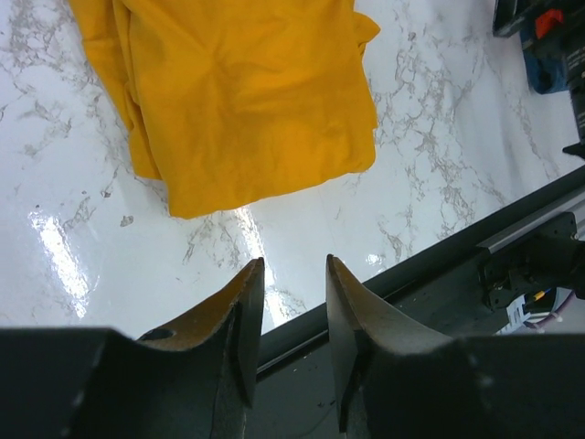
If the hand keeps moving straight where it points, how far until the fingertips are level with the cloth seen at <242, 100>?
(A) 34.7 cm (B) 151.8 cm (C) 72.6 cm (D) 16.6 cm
D
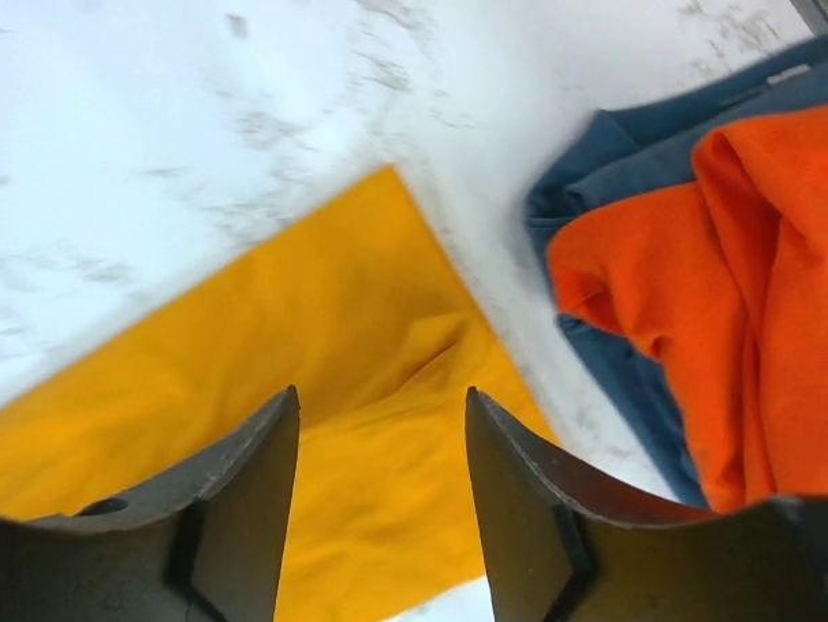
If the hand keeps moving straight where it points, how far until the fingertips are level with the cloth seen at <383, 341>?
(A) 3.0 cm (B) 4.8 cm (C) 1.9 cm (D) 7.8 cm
D
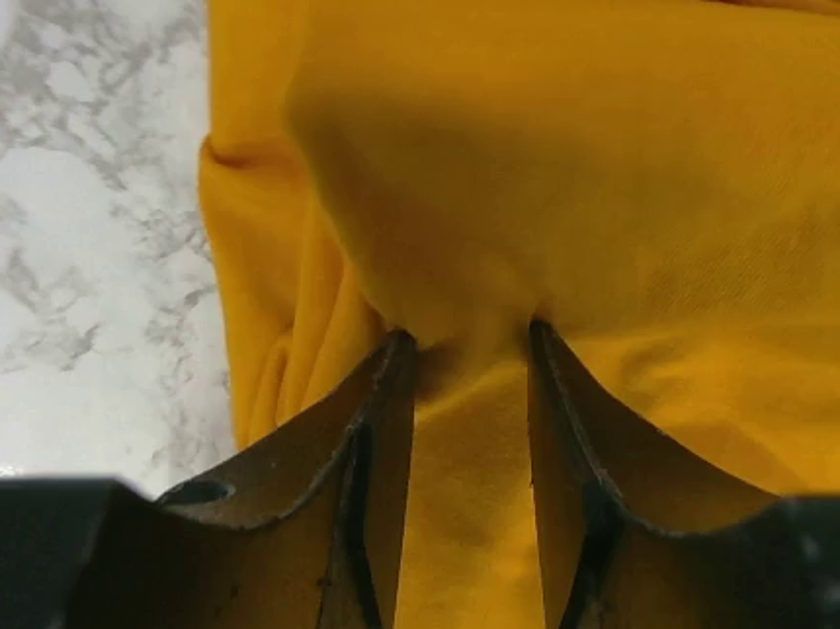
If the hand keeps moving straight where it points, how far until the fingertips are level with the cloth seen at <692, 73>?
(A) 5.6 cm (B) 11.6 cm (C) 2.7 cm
C
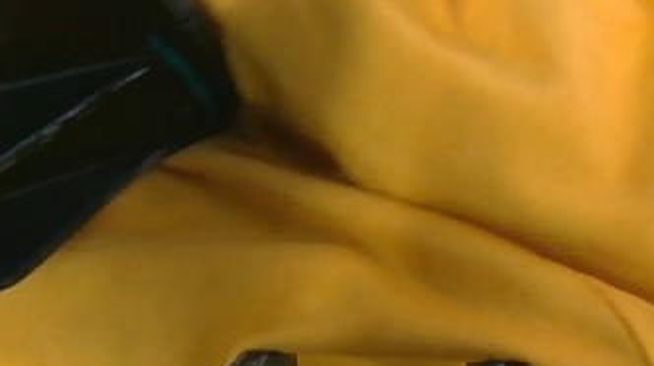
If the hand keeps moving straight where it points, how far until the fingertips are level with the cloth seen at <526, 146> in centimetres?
1.1 cm
